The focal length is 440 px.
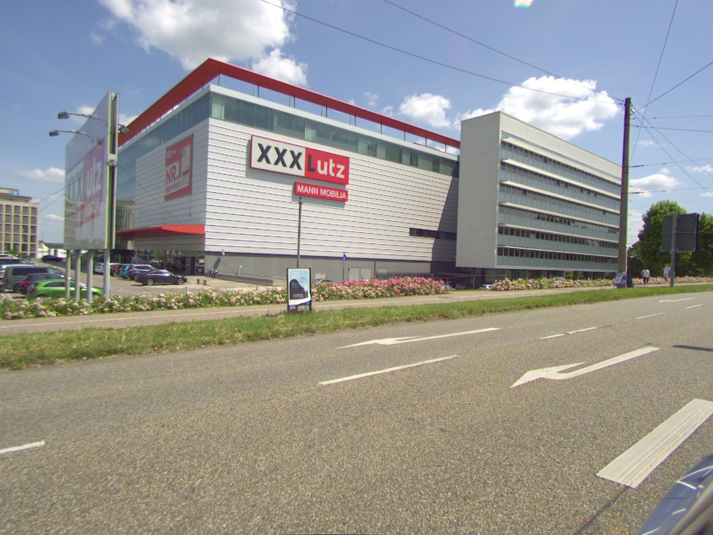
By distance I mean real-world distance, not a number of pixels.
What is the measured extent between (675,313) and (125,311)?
17.2 m

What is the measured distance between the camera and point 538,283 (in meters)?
28.2

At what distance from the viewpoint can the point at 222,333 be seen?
28.0 feet

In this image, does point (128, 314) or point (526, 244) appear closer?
point (128, 314)

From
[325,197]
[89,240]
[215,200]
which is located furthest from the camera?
[325,197]

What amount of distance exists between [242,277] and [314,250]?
68.4ft

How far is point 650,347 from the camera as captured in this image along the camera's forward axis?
28.2 ft

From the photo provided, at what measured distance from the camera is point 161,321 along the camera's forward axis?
961 cm

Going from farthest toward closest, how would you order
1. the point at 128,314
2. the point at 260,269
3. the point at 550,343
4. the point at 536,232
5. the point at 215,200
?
the point at 536,232
the point at 260,269
the point at 215,200
the point at 128,314
the point at 550,343

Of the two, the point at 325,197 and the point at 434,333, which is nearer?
the point at 434,333

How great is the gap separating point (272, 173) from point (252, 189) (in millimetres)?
4006

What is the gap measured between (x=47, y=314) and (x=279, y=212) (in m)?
54.8

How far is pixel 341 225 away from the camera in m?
72.7

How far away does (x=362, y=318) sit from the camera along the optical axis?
11.1 metres

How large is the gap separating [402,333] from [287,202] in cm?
5792

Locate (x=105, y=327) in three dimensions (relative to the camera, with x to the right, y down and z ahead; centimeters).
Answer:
(-474, 110, 815)

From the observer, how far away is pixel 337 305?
14306 mm

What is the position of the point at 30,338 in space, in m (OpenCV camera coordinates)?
(-5.46, 1.14, 7.15)

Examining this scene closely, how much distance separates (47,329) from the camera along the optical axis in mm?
8020

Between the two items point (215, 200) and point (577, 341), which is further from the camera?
point (215, 200)

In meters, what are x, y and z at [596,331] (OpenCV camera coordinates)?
(5.57, 1.44, 10.63)

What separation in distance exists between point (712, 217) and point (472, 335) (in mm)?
59592

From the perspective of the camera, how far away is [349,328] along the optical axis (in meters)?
10.4
